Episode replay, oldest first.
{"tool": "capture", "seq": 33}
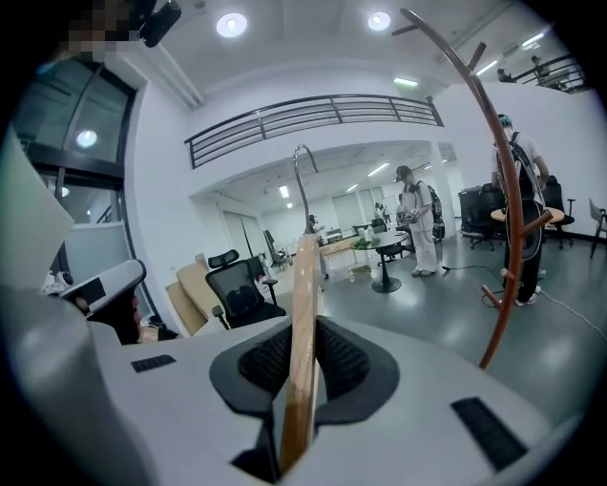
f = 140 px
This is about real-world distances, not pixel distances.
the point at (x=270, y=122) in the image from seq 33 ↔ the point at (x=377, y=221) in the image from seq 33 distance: 3.32 metres
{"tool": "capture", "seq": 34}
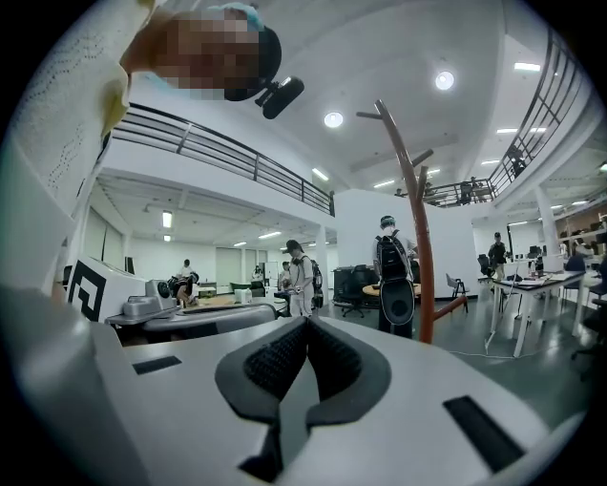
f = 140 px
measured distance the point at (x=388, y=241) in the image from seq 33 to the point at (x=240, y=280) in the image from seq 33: 1.88 metres
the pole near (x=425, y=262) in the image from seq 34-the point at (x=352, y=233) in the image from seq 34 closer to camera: the pole near (x=425, y=262) in the image from seq 34
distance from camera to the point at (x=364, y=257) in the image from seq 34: 4.47 metres
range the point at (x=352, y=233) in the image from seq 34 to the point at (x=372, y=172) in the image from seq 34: 5.46 metres
